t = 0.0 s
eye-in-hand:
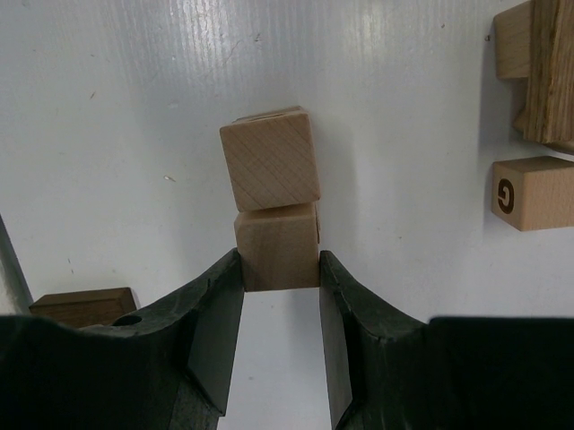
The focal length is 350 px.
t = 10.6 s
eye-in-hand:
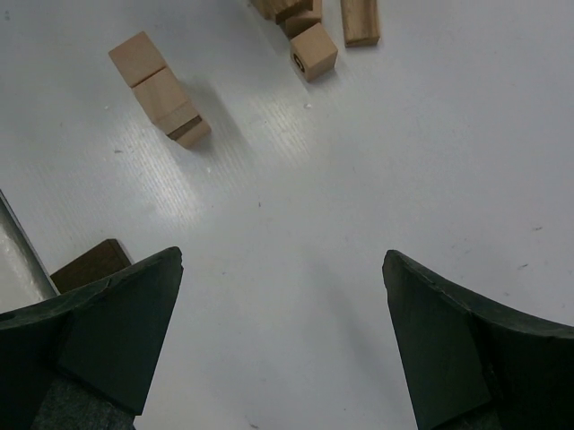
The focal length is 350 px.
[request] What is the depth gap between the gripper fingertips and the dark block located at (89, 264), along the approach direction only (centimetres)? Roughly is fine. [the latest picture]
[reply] 7
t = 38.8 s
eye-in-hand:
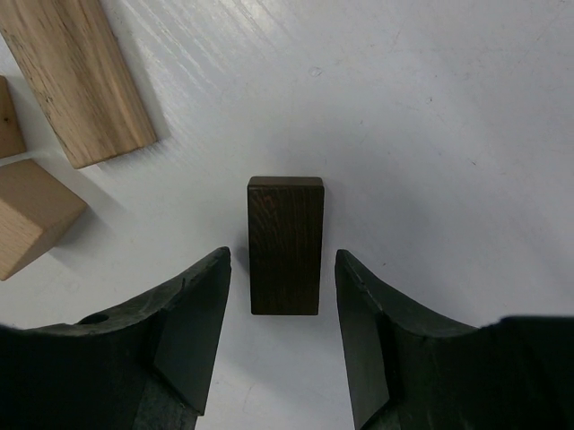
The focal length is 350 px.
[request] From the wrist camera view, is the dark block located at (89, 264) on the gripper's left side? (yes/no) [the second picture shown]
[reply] yes
